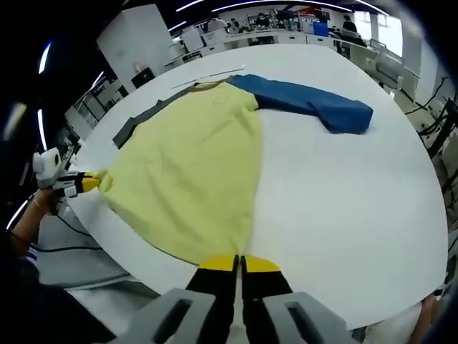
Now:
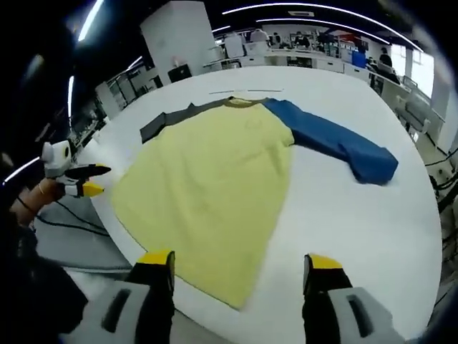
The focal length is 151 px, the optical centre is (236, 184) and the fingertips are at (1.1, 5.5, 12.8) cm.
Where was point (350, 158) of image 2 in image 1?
[319, 112]
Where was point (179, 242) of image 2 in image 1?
[168, 224]
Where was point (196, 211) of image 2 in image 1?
[178, 192]
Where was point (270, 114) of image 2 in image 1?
[235, 88]
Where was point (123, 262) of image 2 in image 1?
[118, 270]
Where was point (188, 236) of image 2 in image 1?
[174, 217]
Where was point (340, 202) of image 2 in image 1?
[317, 155]
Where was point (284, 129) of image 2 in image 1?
[248, 96]
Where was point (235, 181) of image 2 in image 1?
[209, 154]
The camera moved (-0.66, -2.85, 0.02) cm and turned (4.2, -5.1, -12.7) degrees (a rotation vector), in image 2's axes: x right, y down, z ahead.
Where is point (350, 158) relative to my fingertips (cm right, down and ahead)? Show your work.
Same point in image 1: (319, 112)
Lens distortion: too large to triangulate
Estimated depth: about 18.4 cm
Right of the camera: about 17.8 cm
Down from the camera: about -4.0 cm
Offset = (right, down, depth) - fingertips = (17.8, -4.0, 18.4) - (1.1, 5.5, 12.8) = (16.7, -9.5, 5.6) cm
If I closed now, would that point be between the fingertips? no
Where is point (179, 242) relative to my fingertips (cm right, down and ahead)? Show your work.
Same point in image 1: (168, 224)
Lens distortion: too large to triangulate
Estimated depth: about 17.4 cm
Right of the camera: about -7.3 cm
Down from the camera: about 7.5 cm
Offset = (right, down, depth) - fingertips = (-7.3, 7.5, 17.4) - (1.1, 5.5, 12.8) = (-8.4, 2.0, 4.6) cm
If I closed now, would that point be between the fingertips? no
